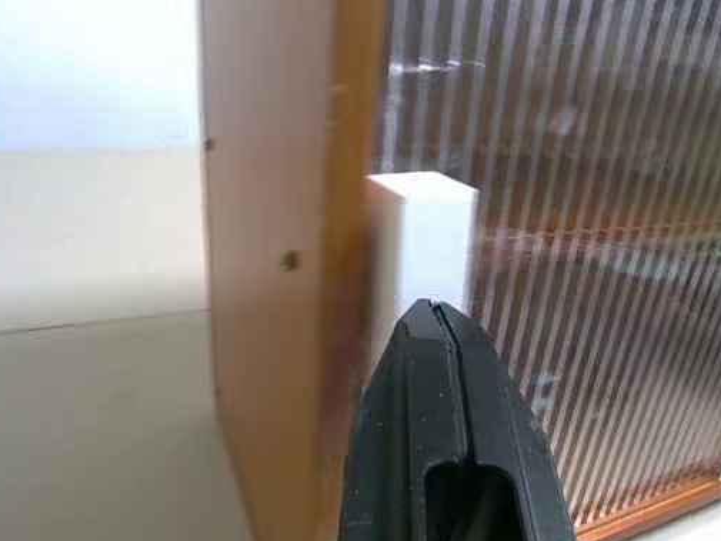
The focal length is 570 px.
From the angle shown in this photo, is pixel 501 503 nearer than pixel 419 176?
Yes

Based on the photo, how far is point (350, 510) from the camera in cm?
6.5

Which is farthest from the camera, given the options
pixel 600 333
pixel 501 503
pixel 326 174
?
pixel 600 333

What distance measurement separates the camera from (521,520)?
63 millimetres

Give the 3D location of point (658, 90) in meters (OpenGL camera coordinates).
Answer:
(0.074, 0.045, -0.134)

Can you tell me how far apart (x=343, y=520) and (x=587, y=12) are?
4.39 inches

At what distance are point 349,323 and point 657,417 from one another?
0.132m

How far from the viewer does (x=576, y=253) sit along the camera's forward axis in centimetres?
15.0

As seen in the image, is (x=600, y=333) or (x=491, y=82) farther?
(x=600, y=333)

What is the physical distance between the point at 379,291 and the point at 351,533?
0.178 feet

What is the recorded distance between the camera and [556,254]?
0.144 m

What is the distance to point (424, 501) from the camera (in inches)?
2.50

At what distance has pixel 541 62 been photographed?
118mm

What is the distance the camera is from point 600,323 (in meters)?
0.160

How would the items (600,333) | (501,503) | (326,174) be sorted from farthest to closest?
1. (600,333)
2. (326,174)
3. (501,503)

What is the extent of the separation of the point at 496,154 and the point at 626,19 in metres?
0.042

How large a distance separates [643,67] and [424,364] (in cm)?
9.6

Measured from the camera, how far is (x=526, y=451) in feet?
0.231

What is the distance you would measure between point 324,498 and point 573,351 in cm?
8.2

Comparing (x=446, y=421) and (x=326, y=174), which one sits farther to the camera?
(x=326, y=174)

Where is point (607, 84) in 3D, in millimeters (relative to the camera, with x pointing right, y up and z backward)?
(57, 43, -126)

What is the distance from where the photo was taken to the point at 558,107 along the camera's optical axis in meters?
0.123

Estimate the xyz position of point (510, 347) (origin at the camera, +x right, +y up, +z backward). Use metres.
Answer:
(0.040, -0.020, -0.147)
